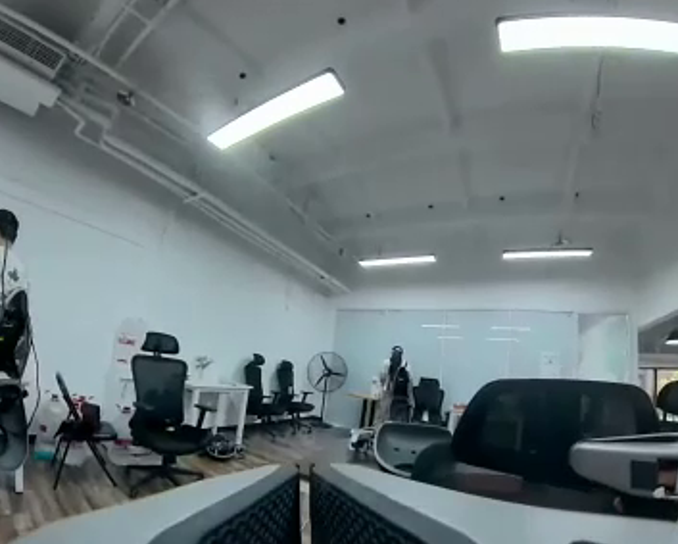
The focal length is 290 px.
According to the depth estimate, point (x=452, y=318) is 5.1 meters from the camera.
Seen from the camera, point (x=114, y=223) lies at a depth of 2.6 meters.
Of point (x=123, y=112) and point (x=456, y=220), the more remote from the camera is point (x=456, y=220).
